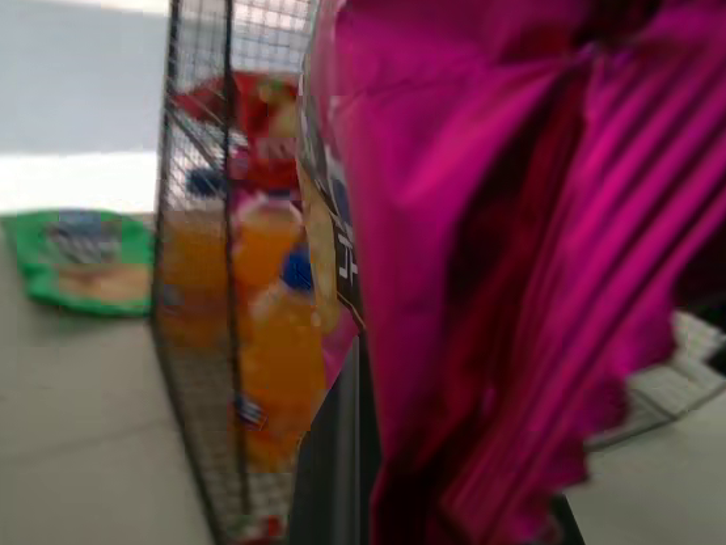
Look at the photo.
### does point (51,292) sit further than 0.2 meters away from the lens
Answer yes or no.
Yes

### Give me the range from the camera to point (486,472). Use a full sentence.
The estimated depth of point (486,472) from the camera is 0.062 meters.

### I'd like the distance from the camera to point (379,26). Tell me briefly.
The image puts point (379,26) at a depth of 0.066 meters.

